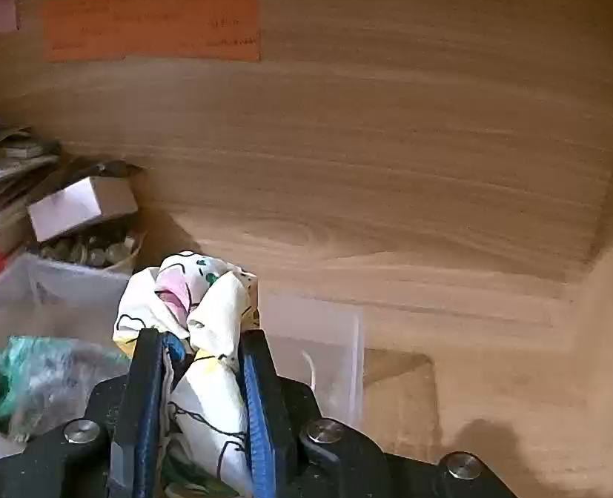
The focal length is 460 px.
<question>What's the length of the vector from the point at (160, 494) to the floral cloth scrunchie near (202, 410)? Answer in cm. Digits only.</question>
<answer>2.2</answer>
<question>camera to the point at (377, 10) distance pls
Answer in cm. Digits only.</question>
<answer>28.2</answer>
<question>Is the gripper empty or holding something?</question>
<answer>Holding something</answer>
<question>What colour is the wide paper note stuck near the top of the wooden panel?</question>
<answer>The wide paper note is orange.</answer>
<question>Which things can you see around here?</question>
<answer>I can see a patterned cloth held in a gripper, a clear plastic bin with crumpled plastic in it, a small pale box, paper notes and a wooden panel.</answer>
<question>distance camera the floral cloth scrunchie near (202, 410)
Answer in cm. Digits only.</question>
<answer>9.7</answer>
